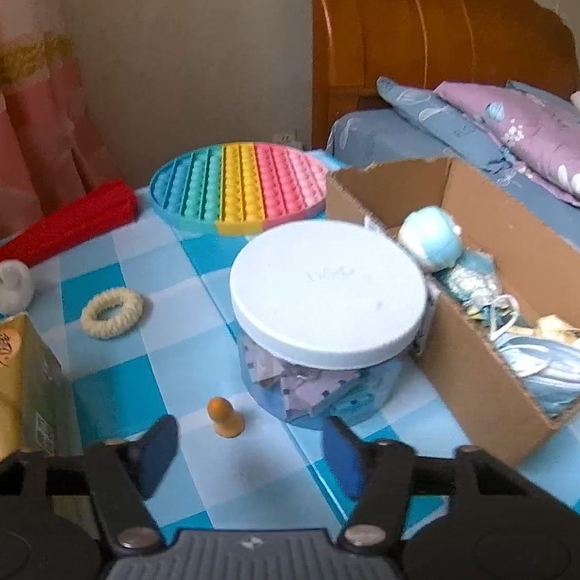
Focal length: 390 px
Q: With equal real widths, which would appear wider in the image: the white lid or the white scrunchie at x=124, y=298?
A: the white lid
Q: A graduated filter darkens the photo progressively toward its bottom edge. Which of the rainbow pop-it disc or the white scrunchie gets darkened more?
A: the white scrunchie
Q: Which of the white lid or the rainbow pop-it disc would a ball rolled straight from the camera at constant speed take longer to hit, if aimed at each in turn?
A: the rainbow pop-it disc
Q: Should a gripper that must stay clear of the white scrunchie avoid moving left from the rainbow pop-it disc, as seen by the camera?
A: yes
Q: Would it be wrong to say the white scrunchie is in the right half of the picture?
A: yes
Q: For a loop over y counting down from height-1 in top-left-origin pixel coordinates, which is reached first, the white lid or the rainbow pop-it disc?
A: the white lid
